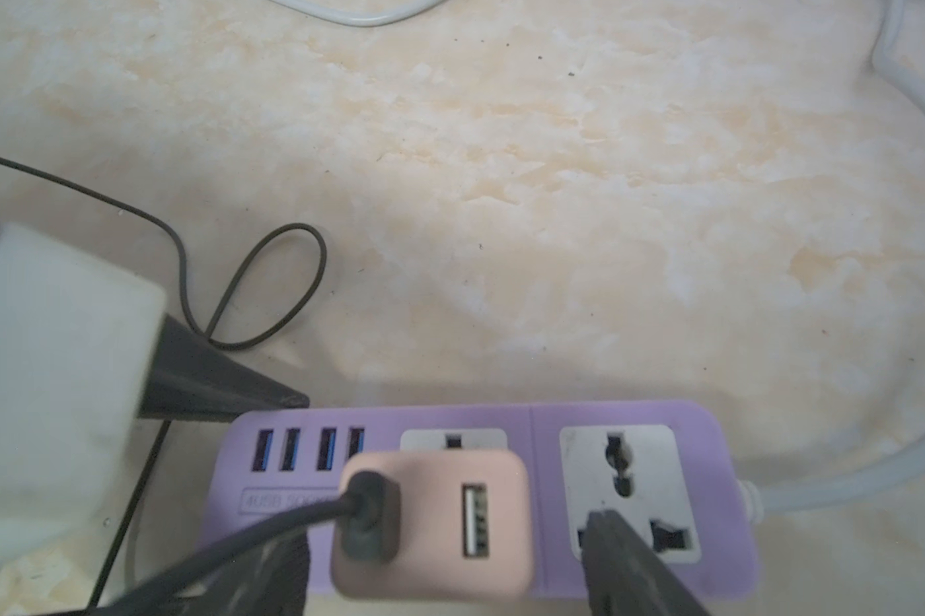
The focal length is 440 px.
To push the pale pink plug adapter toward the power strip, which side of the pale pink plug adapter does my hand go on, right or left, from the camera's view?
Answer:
left
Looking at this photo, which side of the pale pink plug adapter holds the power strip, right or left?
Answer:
right
